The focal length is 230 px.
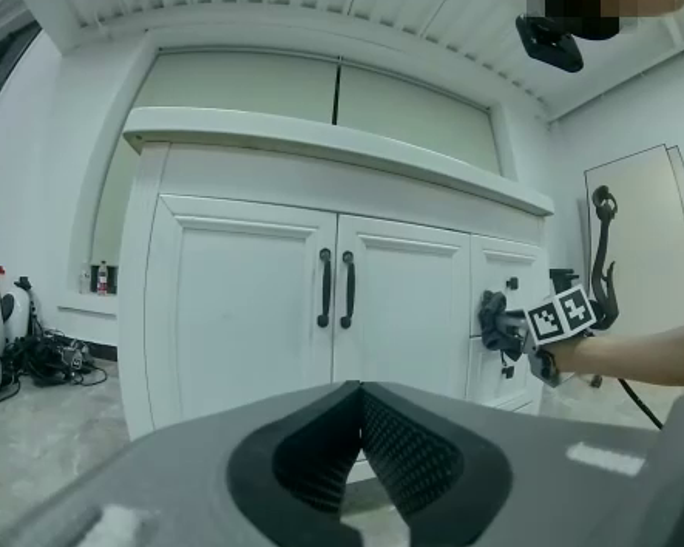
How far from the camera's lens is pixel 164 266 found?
11.55 inches

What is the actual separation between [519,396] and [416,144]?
6.210 feet

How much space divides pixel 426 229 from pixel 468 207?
0.436 feet

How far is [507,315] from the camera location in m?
0.41

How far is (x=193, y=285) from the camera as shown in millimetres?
309

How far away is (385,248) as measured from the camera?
15.64 inches

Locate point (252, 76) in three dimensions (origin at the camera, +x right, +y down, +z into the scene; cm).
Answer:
(-73.4, -156.2, 146.7)

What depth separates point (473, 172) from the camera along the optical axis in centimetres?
42.2

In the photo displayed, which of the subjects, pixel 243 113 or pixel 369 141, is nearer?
pixel 243 113

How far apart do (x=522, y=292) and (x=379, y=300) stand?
0.41m

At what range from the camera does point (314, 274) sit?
1.176ft

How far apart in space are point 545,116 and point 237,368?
384.4 centimetres

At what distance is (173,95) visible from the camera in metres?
1.33

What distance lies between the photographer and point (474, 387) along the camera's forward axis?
43.4 centimetres

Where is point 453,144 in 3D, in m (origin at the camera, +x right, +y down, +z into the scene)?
(1.006, -1.183, 1.829)

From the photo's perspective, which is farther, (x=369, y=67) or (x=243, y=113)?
(x=369, y=67)

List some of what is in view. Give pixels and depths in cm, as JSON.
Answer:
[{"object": "cloth", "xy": [493, 320], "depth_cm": 41.1}]
